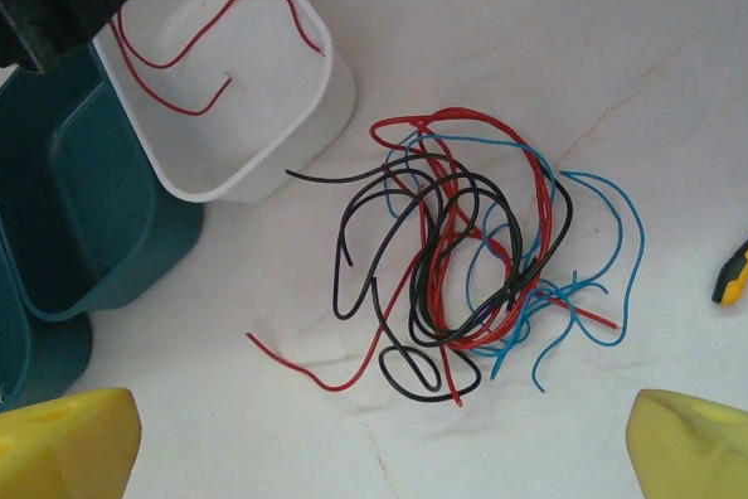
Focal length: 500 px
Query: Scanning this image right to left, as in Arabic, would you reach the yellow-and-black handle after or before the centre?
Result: before
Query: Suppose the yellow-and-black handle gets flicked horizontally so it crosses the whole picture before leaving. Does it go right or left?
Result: left
